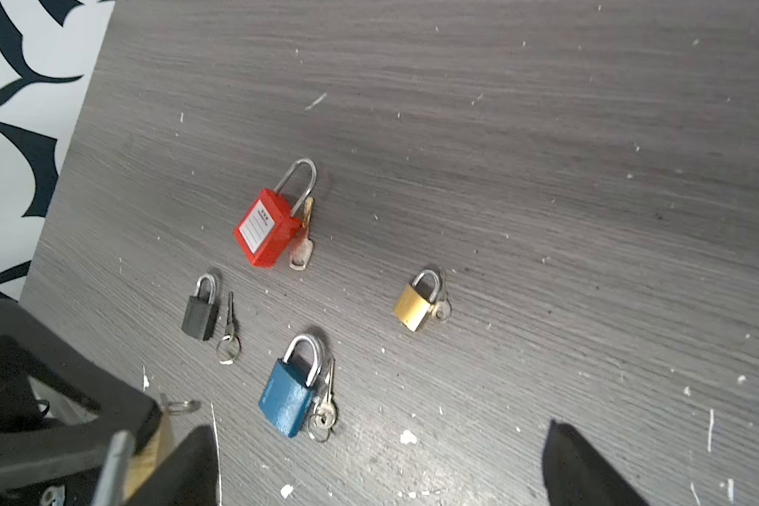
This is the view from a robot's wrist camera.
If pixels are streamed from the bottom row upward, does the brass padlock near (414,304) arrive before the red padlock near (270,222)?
yes
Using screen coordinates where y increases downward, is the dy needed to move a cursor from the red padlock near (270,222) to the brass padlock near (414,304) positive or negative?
positive
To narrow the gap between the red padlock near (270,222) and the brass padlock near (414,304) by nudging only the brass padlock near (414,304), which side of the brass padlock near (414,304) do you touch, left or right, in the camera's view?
right
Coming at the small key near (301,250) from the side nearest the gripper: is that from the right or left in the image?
right
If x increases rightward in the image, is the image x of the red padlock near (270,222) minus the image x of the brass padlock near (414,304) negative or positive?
negative
